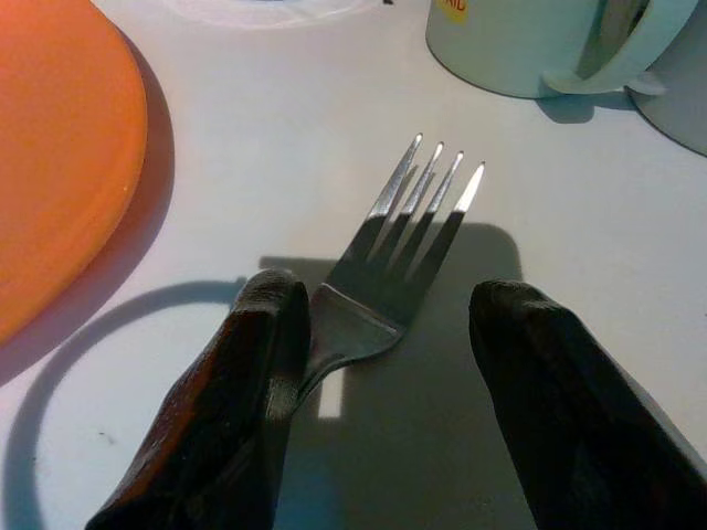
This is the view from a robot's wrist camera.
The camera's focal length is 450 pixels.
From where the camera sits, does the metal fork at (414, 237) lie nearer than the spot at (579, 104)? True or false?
True.
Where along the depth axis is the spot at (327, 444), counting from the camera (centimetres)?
10.0 cm.
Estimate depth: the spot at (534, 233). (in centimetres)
13.7 cm.
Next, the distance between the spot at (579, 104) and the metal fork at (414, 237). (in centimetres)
9.9 cm.
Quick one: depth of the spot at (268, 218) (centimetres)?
13.5 cm.
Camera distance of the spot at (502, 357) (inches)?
3.4 in.
